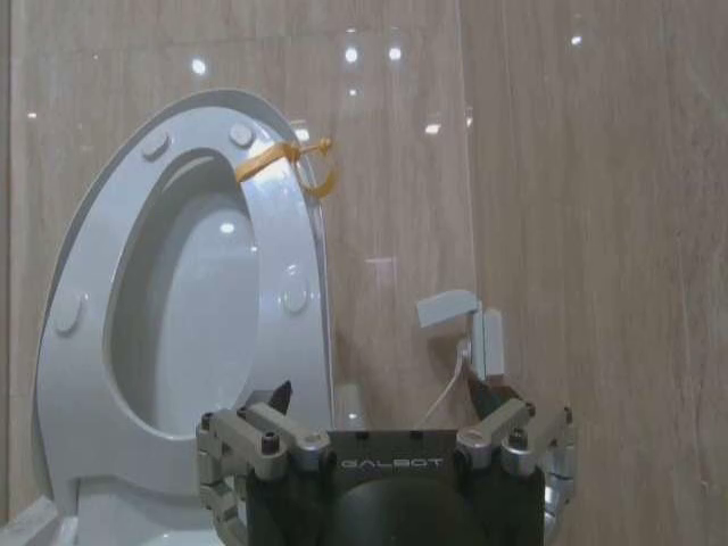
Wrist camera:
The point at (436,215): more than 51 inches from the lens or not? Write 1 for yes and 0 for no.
0
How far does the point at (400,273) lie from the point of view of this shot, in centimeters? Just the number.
80.8
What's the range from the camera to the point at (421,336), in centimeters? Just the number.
79.4
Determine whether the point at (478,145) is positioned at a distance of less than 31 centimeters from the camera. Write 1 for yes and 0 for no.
0
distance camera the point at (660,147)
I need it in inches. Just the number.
11.5
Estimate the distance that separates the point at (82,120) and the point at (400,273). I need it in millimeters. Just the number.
780
